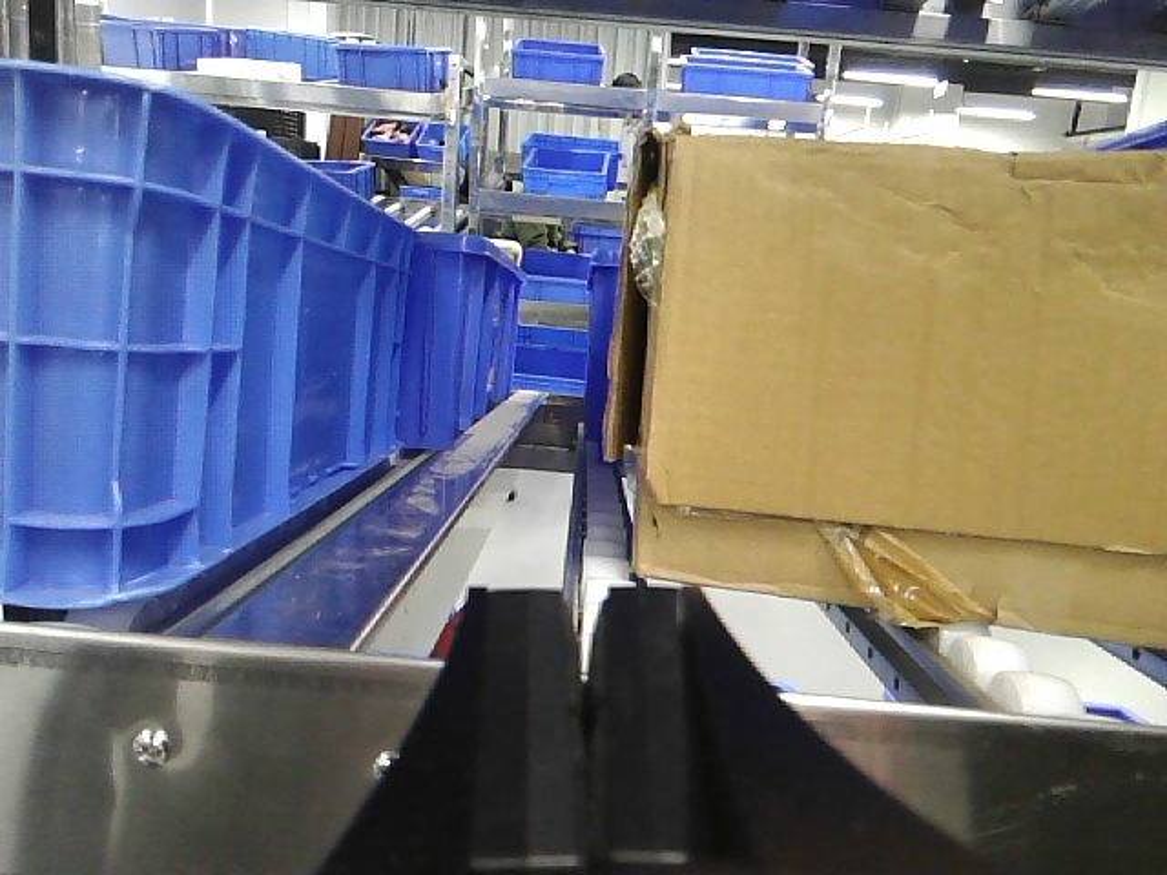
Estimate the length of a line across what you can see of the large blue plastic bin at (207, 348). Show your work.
Real size ~ 15.7 cm
Endpoints: (207, 106), (207, 564)
Size in pixels = 564 - 106 = 458 px
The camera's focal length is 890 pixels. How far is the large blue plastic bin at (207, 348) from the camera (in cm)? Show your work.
Distance from the camera = focal length * real size / size in pixels = 890 * 15.7 / 458 = 30.5 cm
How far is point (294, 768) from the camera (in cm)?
22.5
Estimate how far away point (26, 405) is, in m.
0.268
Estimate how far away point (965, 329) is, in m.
0.362
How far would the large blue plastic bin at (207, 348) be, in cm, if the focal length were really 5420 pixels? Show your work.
Distance from the camera = focal length * real size / size in pixels = 5420 * 15.7 / 458 = 185.8 cm
